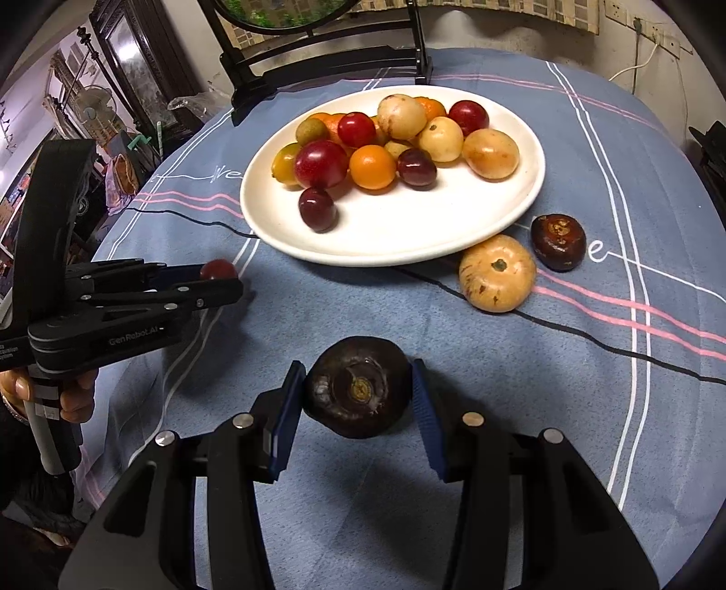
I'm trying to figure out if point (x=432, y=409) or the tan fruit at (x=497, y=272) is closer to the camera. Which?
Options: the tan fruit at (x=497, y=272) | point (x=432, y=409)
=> point (x=432, y=409)
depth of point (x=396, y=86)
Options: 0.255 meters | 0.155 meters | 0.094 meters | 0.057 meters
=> 0.255 meters
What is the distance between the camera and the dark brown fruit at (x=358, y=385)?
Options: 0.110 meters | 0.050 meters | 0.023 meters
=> 0.110 meters
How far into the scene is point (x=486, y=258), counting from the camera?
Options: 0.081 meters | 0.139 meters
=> 0.139 meters
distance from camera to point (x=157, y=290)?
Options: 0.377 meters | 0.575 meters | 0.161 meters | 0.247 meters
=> 0.161 meters
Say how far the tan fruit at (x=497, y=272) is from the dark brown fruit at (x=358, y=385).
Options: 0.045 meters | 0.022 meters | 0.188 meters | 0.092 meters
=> 0.092 meters
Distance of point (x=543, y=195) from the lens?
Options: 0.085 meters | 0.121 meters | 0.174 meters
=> 0.174 meters
